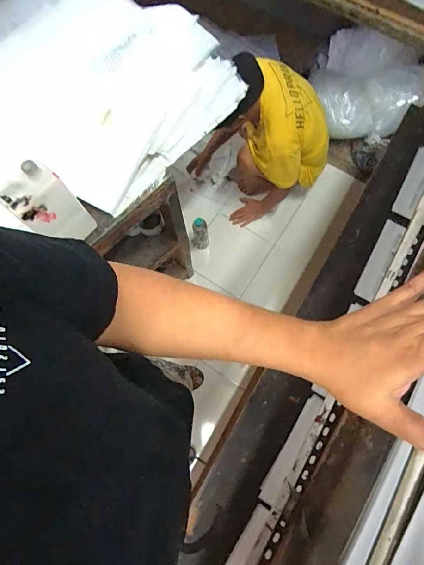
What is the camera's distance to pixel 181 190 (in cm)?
172.2

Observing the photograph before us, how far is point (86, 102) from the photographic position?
99.8 cm

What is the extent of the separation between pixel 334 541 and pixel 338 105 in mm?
1763

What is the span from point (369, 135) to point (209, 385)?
4.809 ft

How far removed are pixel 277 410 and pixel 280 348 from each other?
0.727 meters

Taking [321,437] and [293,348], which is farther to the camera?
[321,437]

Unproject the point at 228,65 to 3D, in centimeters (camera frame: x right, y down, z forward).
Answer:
(4.1, -53.2, 82.7)

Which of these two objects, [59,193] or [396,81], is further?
[396,81]

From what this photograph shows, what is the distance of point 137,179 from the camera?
0.780 m

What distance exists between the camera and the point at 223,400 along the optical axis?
1.459m

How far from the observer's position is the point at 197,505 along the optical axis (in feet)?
3.001

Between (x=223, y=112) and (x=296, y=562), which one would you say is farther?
(x=223, y=112)

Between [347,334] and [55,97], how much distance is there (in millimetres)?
1107

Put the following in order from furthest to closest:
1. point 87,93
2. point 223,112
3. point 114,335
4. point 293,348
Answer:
1. point 87,93
2. point 223,112
3. point 114,335
4. point 293,348

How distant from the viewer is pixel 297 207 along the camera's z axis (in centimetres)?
168.8

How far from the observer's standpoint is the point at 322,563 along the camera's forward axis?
549 mm

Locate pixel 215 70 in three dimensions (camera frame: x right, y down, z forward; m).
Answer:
(0.009, -0.505, 0.807)

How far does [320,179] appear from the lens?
1.726m

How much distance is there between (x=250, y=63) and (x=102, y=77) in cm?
45.3

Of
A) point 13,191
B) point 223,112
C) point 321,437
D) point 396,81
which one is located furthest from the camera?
point 396,81

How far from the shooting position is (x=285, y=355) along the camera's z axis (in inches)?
13.40

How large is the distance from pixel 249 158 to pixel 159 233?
19.76 inches

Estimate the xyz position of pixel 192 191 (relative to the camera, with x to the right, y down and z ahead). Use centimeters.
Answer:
(-9.5, -45.3, 171.5)
